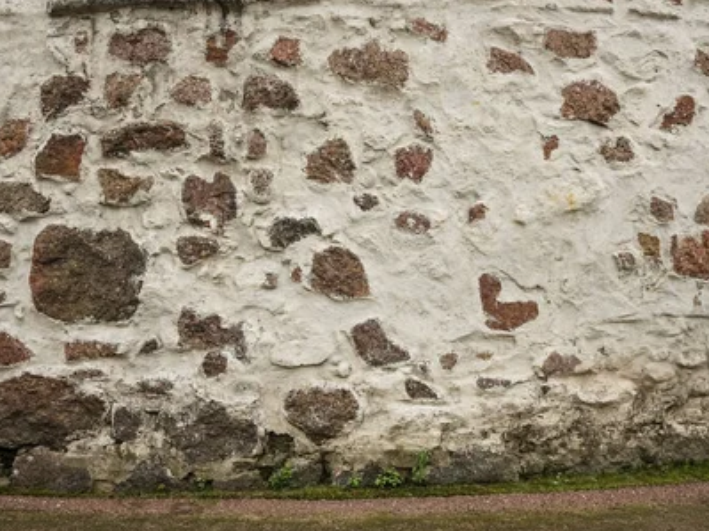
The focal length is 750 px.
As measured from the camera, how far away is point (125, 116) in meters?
3.50

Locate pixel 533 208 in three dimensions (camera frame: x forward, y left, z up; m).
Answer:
(3.54, -0.85, 0.27)

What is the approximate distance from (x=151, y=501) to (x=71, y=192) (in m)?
1.46

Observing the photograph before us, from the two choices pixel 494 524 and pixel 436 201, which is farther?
pixel 436 201

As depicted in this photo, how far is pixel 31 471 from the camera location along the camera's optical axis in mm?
3399

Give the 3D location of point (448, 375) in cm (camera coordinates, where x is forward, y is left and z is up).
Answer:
(344, -44, -51)

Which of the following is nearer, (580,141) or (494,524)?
(494,524)

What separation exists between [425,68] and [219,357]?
1649 millimetres

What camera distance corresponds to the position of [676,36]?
148 inches

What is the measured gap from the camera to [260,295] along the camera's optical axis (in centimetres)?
342

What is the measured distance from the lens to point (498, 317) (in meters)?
3.49

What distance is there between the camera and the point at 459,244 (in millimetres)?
3480

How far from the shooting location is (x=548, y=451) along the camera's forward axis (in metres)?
3.50

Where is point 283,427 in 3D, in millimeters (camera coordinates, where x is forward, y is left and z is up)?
(3395, 325, -741)

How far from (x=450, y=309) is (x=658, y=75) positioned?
1588 millimetres

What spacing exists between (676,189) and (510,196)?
2.90 feet

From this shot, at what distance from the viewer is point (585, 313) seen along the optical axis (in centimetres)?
357

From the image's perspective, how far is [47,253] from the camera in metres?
3.47

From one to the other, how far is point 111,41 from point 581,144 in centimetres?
228

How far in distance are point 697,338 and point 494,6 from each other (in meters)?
1.92
